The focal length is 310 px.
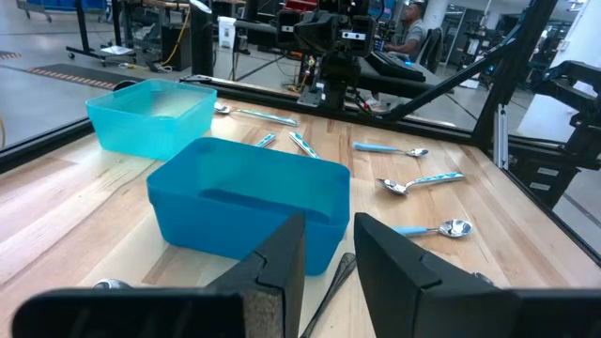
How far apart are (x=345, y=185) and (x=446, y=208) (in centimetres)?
20.8

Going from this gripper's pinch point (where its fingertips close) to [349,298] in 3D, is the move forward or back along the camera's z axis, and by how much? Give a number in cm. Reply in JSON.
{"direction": "forward", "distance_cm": 16.3}

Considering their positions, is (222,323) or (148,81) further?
(148,81)

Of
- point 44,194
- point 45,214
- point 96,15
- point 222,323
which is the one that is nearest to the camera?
point 222,323

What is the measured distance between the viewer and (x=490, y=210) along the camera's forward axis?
45.6cm

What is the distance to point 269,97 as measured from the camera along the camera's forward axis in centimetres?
74.5

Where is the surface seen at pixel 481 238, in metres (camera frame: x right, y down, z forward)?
(0.228, 0.086, 0.387)

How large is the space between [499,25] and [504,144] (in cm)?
506.1

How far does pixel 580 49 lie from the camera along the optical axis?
3341mm

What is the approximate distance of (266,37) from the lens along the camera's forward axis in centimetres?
106.4

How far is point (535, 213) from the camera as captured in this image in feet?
1.543

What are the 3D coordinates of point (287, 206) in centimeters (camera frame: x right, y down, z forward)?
(-1.9, 4.2, 37.7)

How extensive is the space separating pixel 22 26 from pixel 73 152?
5826mm

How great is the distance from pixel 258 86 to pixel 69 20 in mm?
6256

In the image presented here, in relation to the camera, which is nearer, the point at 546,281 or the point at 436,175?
the point at 546,281

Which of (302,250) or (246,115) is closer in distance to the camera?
(302,250)

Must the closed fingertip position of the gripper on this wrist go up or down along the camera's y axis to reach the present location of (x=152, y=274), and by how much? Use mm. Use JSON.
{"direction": "down", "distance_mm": 70}

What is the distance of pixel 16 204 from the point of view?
30.9cm

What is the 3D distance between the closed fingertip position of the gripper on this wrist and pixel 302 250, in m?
0.027

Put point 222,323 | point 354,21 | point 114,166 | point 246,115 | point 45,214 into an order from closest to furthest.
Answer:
point 222,323 < point 45,214 < point 114,166 < point 354,21 < point 246,115

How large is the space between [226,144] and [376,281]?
30.5cm

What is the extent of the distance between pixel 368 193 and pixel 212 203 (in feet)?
0.835

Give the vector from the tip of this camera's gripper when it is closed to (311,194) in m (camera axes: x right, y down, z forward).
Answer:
(0.000, 0.009, 0.262)

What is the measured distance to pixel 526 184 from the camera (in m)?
0.730

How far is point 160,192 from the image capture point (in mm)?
256

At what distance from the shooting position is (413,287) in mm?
62

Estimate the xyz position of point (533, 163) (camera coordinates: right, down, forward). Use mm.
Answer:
(542, -19, 708)
